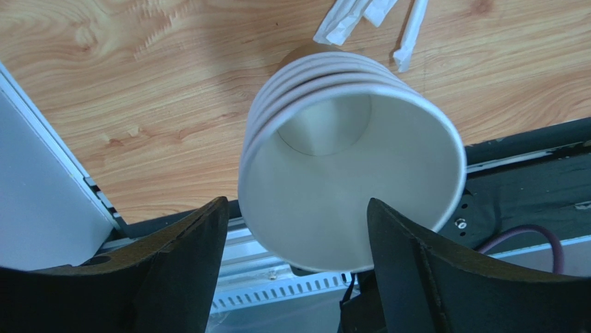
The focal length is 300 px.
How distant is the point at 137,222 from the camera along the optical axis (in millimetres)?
315

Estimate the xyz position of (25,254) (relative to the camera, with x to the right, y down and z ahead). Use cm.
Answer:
(-24.5, 7.6, 26.6)

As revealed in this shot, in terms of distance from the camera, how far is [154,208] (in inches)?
11.73

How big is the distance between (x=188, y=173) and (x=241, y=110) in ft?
0.270

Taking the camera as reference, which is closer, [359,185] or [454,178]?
[454,178]

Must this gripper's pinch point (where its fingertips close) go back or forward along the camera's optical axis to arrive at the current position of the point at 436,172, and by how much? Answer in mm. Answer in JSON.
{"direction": "back", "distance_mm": 18}

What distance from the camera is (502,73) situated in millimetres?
240

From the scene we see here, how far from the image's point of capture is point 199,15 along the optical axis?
8.15 inches

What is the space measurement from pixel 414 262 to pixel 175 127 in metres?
0.223

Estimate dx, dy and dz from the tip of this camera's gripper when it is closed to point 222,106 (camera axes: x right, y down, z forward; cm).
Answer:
(-6.2, -7.0, 9.4)

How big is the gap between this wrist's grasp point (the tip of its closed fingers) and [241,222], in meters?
0.176

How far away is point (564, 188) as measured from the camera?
0.303 m

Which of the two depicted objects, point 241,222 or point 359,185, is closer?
point 359,185

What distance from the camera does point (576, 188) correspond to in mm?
304

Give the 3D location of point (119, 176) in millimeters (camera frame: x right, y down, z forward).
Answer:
(-167, 7, 275)

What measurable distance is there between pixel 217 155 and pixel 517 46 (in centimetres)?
25.9

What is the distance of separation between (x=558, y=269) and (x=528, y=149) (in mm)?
121

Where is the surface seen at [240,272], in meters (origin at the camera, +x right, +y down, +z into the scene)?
(-0.069, 0.120, 0.348)

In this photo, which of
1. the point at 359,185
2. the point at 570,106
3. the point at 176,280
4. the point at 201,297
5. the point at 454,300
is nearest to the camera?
the point at 454,300

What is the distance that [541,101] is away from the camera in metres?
0.255

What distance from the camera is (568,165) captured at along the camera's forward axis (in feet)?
0.951

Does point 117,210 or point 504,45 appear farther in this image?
point 117,210

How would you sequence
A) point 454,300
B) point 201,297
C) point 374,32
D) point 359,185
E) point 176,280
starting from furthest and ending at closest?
point 374,32, point 359,185, point 201,297, point 176,280, point 454,300

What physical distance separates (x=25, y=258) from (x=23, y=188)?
6.3cm

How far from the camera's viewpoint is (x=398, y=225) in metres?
0.107

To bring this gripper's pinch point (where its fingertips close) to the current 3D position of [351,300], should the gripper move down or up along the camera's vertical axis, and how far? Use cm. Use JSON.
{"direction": "down", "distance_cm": 8.3}

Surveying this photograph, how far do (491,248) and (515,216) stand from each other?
0.156 ft
